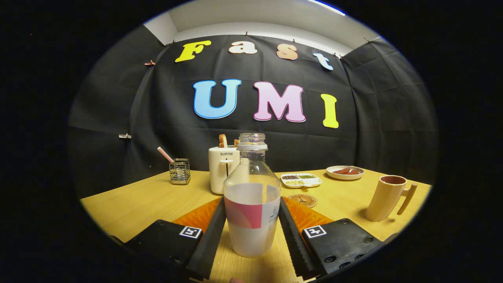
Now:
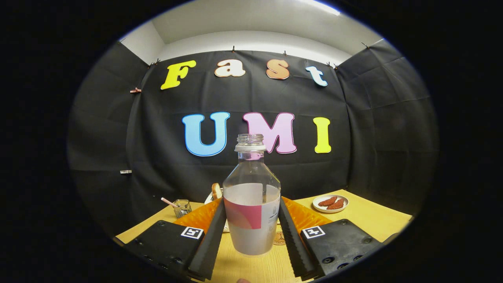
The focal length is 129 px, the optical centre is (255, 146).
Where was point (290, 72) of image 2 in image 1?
[299, 55]
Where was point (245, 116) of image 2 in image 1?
[256, 84]
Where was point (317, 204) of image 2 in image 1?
[332, 172]
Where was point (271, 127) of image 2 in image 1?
[281, 95]
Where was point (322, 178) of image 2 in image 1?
[331, 154]
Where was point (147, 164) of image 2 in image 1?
[150, 128]
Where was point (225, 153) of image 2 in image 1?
[234, 117]
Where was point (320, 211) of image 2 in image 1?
[336, 178]
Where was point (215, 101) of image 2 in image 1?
[228, 71]
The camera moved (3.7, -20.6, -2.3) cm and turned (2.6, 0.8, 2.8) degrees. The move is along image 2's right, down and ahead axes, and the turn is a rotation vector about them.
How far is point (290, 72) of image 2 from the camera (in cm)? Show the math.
Same point in image 1: (299, 55)
Lens distortion: too large to triangulate
Depth ≈ 90.0 cm
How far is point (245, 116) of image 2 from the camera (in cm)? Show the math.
Same point in image 1: (256, 84)
Lens distortion: too large to triangulate
Depth ≈ 78.4 cm
